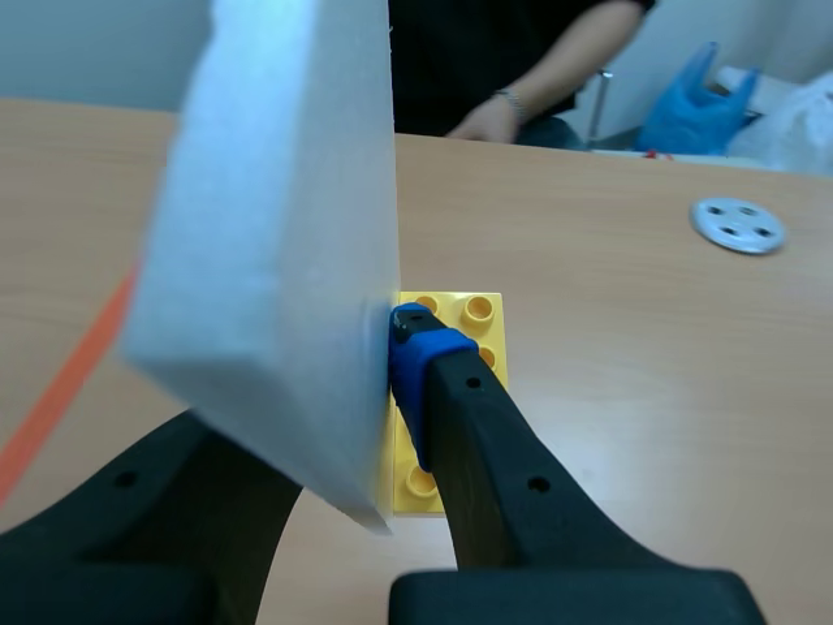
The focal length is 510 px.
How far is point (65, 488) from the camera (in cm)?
27.1
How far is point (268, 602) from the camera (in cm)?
24.1
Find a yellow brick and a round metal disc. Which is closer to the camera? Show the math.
Yellow brick: pixel (491, 333), depth ≈ 15.7 cm
Round metal disc: pixel (738, 224), depth ≈ 45.2 cm
Comparison: 15.7 < 45.2
Answer: yellow brick
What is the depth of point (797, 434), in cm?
31.6
